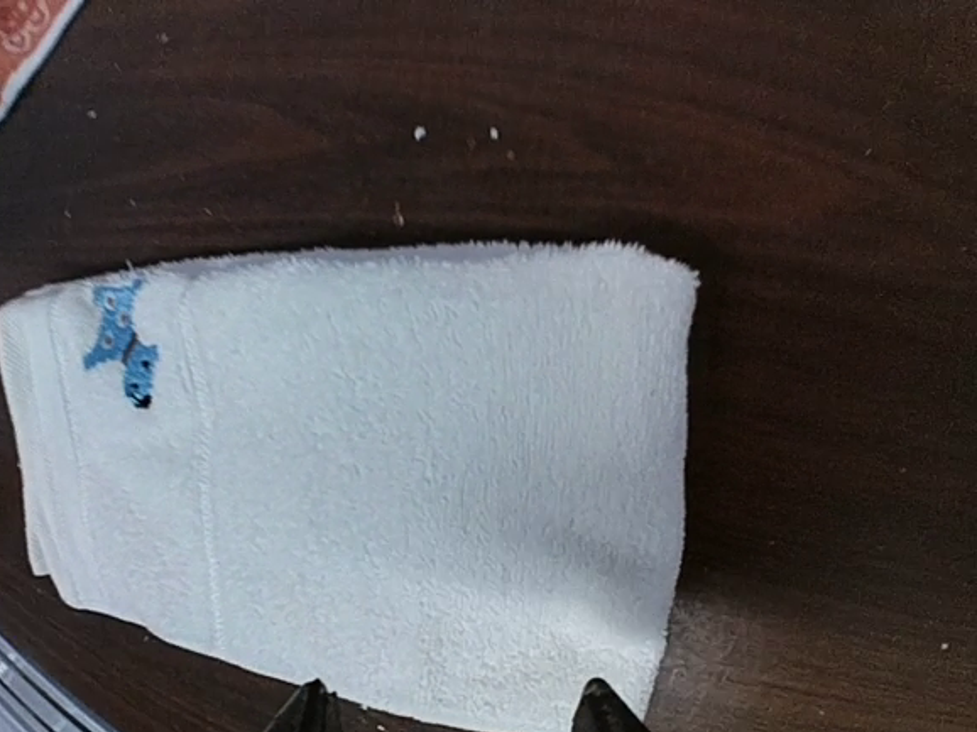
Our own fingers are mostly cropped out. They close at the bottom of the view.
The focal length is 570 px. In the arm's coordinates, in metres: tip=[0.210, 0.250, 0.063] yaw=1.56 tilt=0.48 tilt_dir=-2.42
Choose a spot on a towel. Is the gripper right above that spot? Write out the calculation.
Towel: pixel (386, 474)
Spot straight below the gripper: (516, 607)
Offset right in the picture ≈ -0.032 m
Offset up in the picture ≈ 0.034 m
Picture right, in the arm's axes = (cos(yaw), sin(yaw)) = (cos(1.56), sin(1.56)) = (0.011, 1.000)
Picture up, in the arm's axes = (-sin(yaw), cos(yaw)) = (-1.000, 0.011)
Move = offset right × picture right + offset up × picture up = -0.032 × (0.011, 1.000) + 0.034 × (-1.000, 0.011) = (-0.034, -0.032) m
Target = tip + move = (0.210, 0.250) + (-0.034, -0.032) = (0.176, 0.218) m
Length of the move = √((-0.034)² + (-0.032)²) = 0.047 m
Lined up (within 0.02 m)? 0.047 ≥ 0.02, so no
